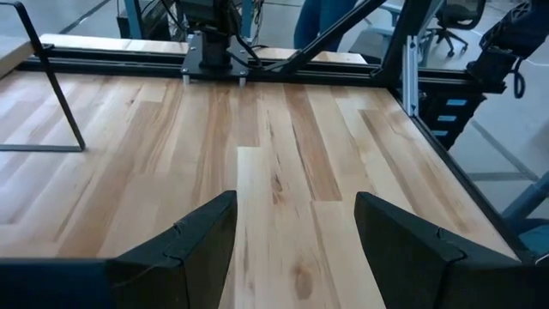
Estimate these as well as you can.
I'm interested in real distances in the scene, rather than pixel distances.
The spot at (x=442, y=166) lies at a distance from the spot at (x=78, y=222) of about 47.9 centimetres.
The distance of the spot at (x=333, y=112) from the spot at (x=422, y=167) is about 17.3 centimetres.
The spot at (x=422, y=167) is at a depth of 40.9 centimetres.
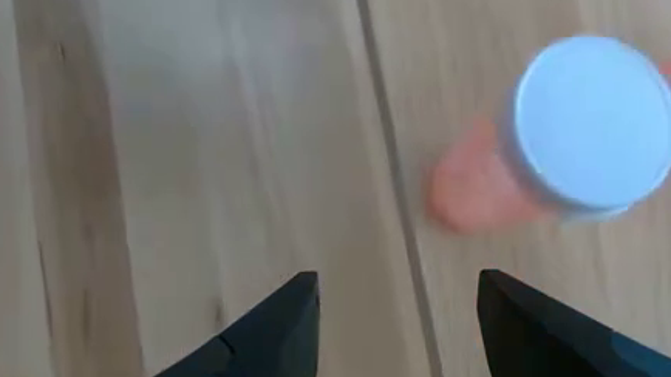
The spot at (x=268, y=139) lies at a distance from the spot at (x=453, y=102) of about 15.9 centimetres.
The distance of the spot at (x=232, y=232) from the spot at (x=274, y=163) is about 4.4 centimetres.
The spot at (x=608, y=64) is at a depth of 7.2 centimetres.
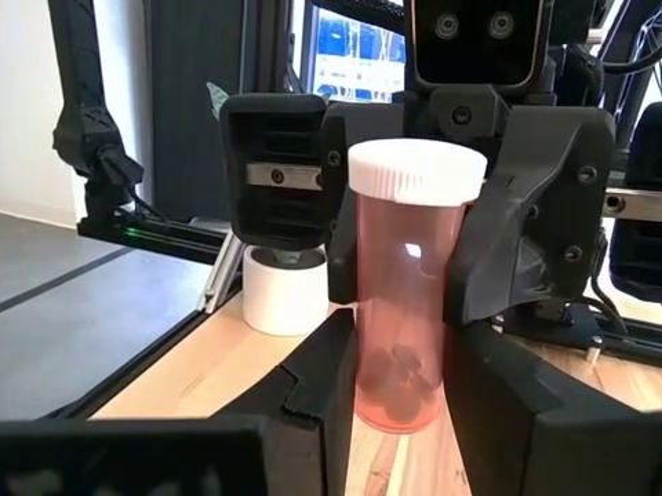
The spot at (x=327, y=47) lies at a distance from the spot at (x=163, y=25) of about 92.1 centimetres.
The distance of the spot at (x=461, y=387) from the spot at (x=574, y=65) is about 13.6 centimetres.
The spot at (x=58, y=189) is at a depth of 286.9 centimetres.
